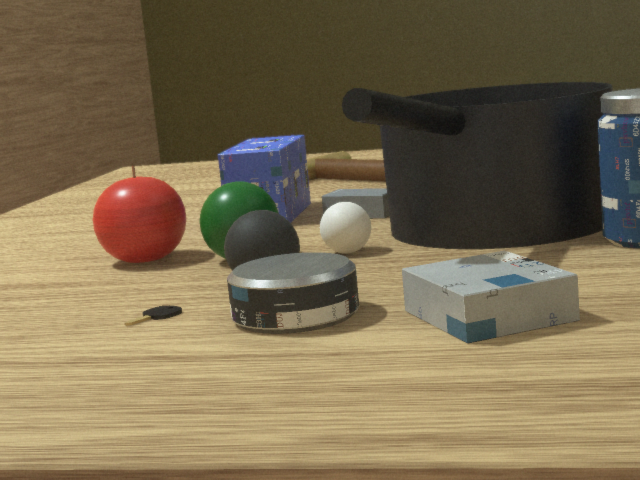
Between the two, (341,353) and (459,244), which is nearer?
(341,353)

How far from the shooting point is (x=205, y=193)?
1.320 m

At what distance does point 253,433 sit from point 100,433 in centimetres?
8.0

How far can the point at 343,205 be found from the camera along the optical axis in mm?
888

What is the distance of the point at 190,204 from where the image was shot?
124.5cm

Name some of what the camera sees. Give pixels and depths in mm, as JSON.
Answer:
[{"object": "can", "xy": [293, 292], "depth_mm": 674}, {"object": "pot", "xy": [489, 163], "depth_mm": 851}]

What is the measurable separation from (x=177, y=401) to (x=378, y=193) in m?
0.506

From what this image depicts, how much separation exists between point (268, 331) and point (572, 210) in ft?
1.016

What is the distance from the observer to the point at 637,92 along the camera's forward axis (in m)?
0.819

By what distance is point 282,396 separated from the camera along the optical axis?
56.8cm

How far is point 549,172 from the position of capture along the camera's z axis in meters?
0.855

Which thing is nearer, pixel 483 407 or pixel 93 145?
pixel 483 407

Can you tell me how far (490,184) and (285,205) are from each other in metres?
0.253

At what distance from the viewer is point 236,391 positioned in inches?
22.93

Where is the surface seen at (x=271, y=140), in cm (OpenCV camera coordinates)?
(-5.0, -10.3, 112.6)

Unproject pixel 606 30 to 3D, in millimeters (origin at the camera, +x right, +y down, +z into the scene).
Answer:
(933, -682, 3534)

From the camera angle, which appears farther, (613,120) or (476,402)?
(613,120)

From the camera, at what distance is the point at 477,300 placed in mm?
624
